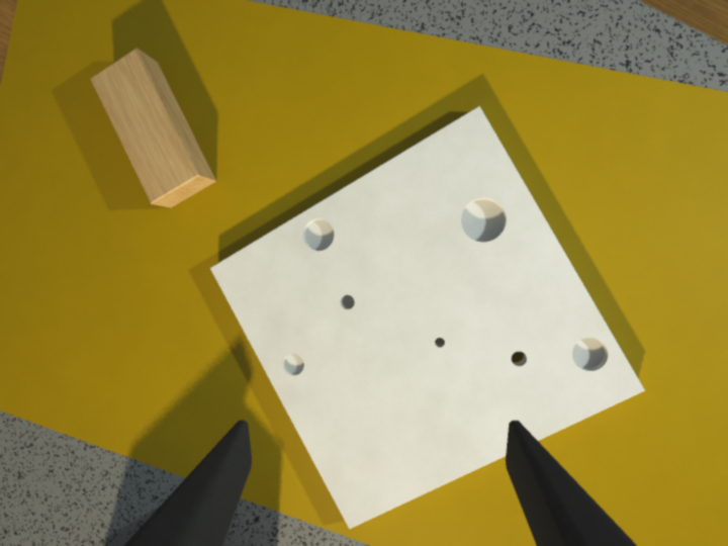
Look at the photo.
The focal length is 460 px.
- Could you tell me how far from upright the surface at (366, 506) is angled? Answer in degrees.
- 90 deg
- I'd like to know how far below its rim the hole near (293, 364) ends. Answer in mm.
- 3 mm
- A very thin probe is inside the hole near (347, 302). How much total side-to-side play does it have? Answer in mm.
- 10 mm
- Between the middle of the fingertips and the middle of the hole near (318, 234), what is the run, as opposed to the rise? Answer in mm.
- 91 mm
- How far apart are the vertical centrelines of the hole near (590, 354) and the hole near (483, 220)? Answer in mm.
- 105 mm
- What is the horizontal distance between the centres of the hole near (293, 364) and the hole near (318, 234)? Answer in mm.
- 90 mm
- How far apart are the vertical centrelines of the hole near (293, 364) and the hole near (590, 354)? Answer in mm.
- 190 mm
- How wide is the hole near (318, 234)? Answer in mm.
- 22 mm
